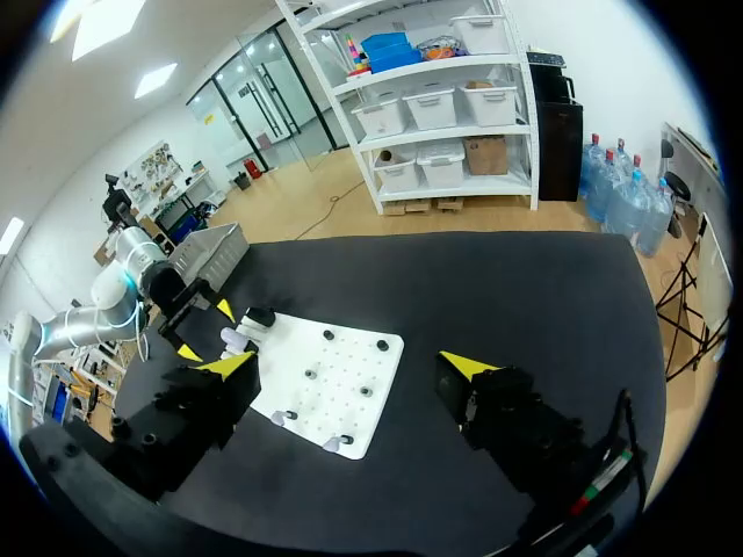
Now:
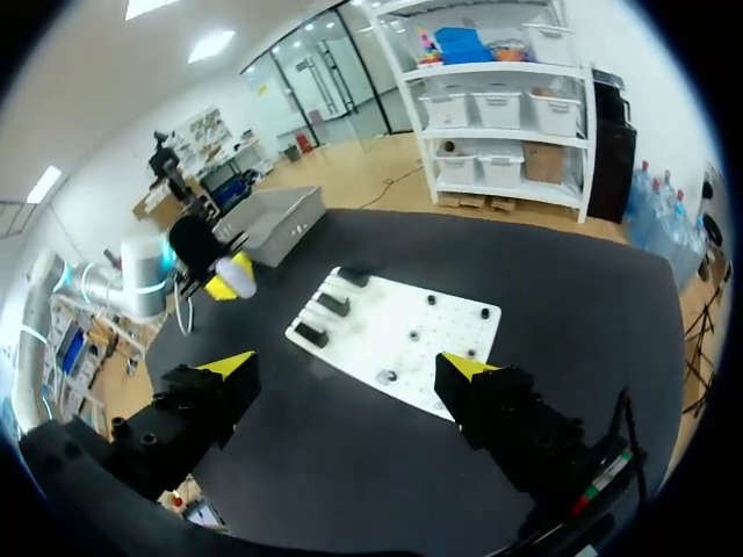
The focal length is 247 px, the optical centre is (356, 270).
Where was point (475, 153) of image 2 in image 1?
[414, 158]
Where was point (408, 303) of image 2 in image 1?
[309, 340]
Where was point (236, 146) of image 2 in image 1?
[187, 180]
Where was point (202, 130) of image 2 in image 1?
[153, 167]
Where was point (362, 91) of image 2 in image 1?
[304, 110]
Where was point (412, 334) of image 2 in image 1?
[309, 373]
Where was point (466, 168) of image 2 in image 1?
[406, 175]
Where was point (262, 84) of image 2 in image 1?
[208, 113]
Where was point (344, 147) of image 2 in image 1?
[291, 169]
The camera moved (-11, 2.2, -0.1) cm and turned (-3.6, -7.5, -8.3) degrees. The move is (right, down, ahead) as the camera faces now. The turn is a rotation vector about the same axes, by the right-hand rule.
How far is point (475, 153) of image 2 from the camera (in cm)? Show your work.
Same point in image 1: (414, 158)
Lens distortion: too large to triangulate
Estimated depth ≈ 133.2 cm
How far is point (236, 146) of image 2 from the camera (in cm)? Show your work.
Same point in image 1: (187, 180)
Lens distortion: too large to triangulate
Estimated depth ≈ 386.2 cm
